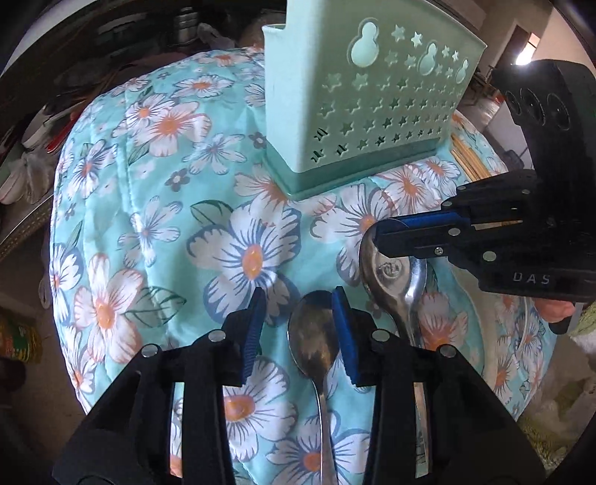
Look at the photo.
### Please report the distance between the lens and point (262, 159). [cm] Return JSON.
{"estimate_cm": 16.0}

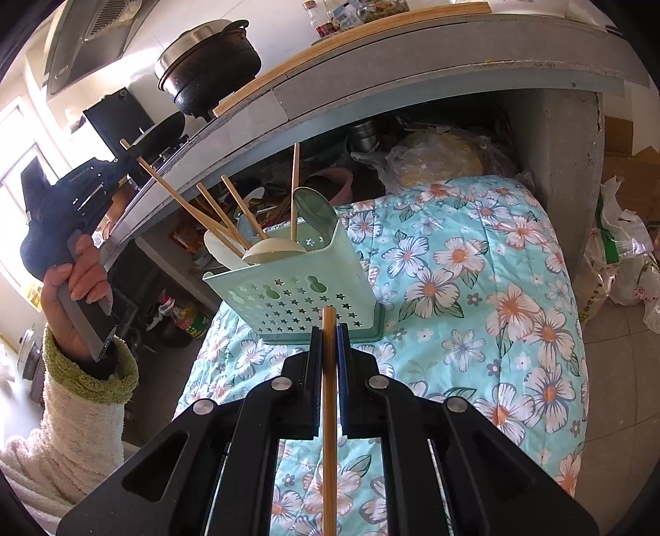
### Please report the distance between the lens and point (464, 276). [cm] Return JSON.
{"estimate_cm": 27.1}

